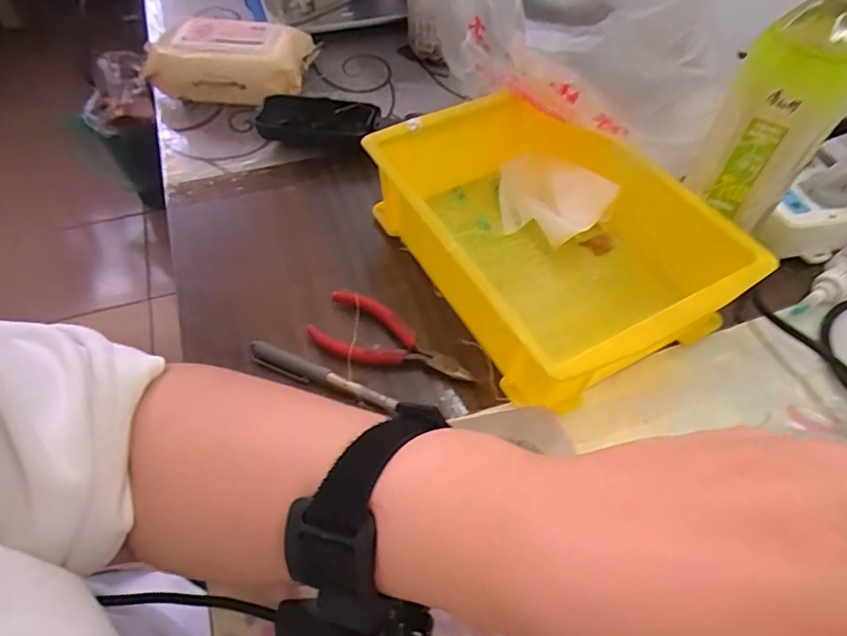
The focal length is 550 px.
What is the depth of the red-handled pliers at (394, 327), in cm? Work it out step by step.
Opposite edges: (307, 326), (475, 381)
Actual size parallel to the image plane: about 12.3 cm
Size in the image = sqrt((475 - 307)^2 + (381 - 326)^2) = 177 px
Depth = focal length * actual size / size in the image = 550 * 12.3 / 177 = 38.2 cm
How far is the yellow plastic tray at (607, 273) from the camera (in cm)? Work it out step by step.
Opposite edges: (458, 103), (647, 357)
Actual size parallel to the image plane: about 23.4 cm
Size in the image = sqrt((647 - 458)^2 + (357 - 103)^2) = 317 px
Depth = focal length * actual size / size in the image = 550 * 23.4 / 317 = 40.6 cm
